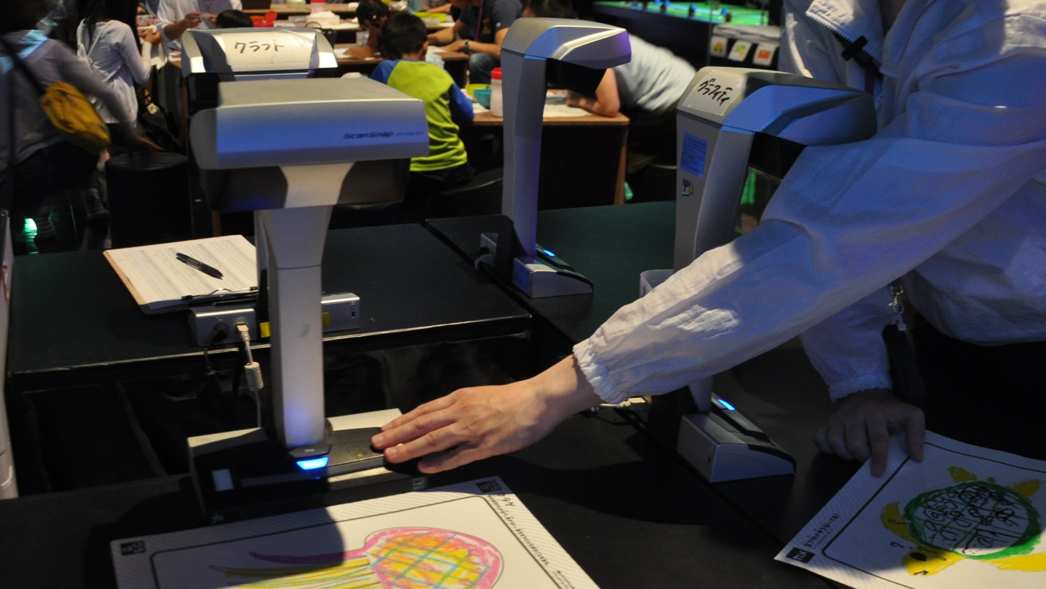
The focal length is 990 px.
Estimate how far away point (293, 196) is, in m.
0.806
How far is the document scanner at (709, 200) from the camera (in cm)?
95.1
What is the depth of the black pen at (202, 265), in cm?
147.6
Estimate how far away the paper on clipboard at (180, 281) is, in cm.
147.1
